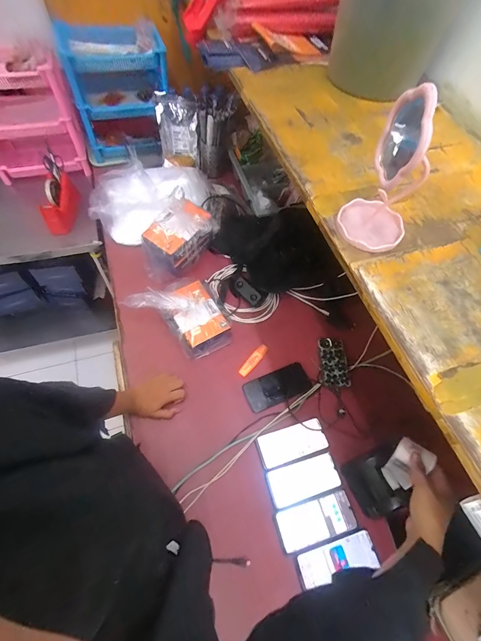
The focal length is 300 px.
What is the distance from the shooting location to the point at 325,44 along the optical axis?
74.1cm

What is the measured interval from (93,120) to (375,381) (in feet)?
4.094

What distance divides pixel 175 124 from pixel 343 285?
808mm

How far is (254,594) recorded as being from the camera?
549 mm

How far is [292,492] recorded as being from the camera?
0.645 meters

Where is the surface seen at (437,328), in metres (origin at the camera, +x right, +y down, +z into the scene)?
(0.254, 0.011, 0.385)

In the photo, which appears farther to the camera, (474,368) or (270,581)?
(270,581)

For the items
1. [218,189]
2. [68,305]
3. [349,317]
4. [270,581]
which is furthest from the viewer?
[68,305]

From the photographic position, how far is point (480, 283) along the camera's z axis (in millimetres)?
422

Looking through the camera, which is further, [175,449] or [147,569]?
[175,449]

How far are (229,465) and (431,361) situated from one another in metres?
0.483

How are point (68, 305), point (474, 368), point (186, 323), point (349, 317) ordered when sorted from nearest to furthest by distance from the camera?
1. point (474, 368)
2. point (186, 323)
3. point (349, 317)
4. point (68, 305)

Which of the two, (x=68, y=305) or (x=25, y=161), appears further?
(x=68, y=305)

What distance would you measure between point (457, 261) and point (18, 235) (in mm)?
1601

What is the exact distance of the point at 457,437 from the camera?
324 mm

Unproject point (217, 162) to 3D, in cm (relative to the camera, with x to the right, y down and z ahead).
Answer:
(-8.4, -58.0, 109.4)

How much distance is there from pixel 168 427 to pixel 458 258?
64.5 cm

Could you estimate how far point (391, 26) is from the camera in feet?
1.921

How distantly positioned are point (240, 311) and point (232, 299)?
4.4 centimetres

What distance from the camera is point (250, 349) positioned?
813 millimetres

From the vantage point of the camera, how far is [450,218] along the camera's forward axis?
1.584 feet

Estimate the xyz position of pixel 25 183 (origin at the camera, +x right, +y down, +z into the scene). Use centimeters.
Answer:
(-84.6, -54.0, 117.7)

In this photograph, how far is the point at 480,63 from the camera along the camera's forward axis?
561 mm
